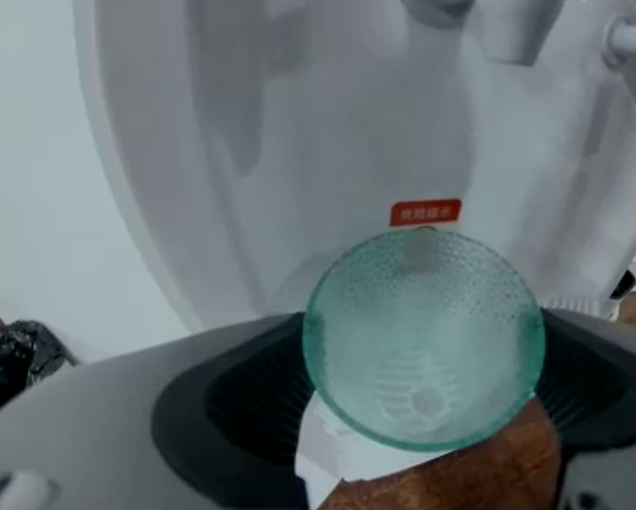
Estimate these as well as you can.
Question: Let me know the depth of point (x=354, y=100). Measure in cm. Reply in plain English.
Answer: Seen from the camera, point (x=354, y=100) lies at a depth of 10.4cm.

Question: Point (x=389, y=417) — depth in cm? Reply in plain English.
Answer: Seen from the camera, point (x=389, y=417) lies at a depth of 9.4cm.

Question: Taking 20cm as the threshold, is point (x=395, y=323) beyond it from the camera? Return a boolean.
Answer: False

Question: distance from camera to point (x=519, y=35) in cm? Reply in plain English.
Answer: From the viewpoint of this photo, point (x=519, y=35) is 4.3cm away.

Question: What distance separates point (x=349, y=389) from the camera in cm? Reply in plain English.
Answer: The camera is separated from point (x=349, y=389) by 9.9cm.

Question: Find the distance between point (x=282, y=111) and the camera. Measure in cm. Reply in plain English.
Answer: Point (x=282, y=111) has a depth from the camera of 11.1cm.

